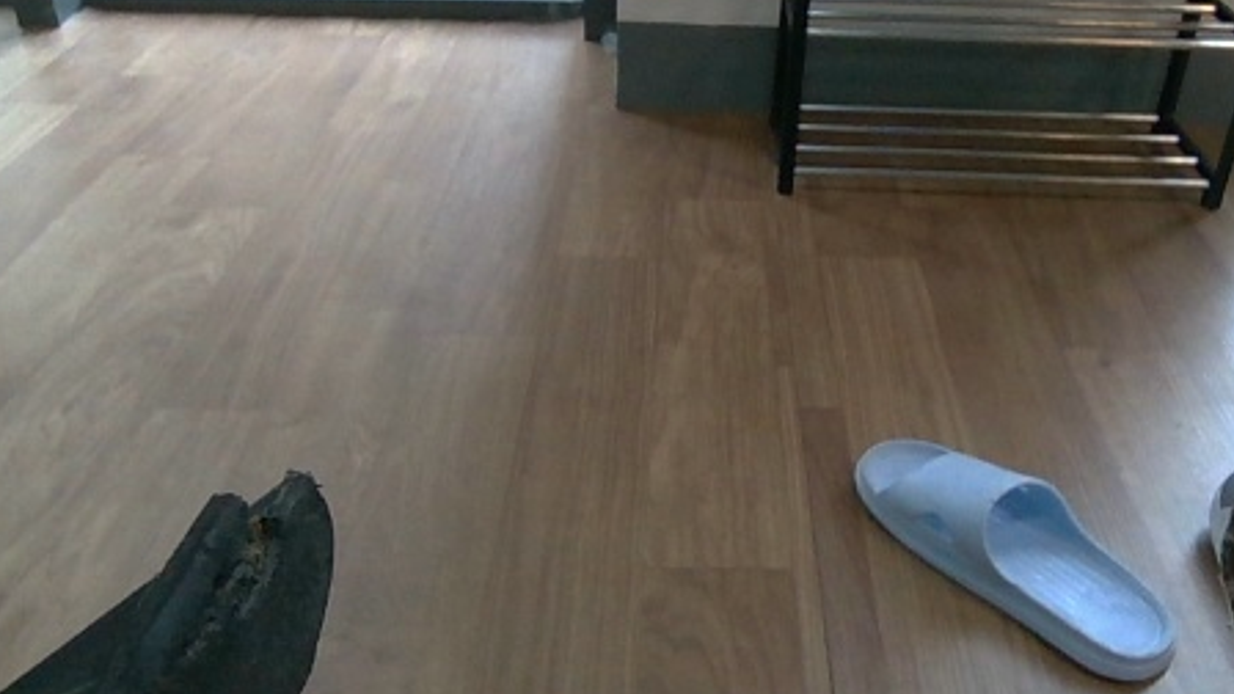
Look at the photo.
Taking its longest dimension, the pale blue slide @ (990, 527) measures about 24cm.
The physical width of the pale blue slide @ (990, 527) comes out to 9cm.
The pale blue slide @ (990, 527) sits 74cm from the camera.
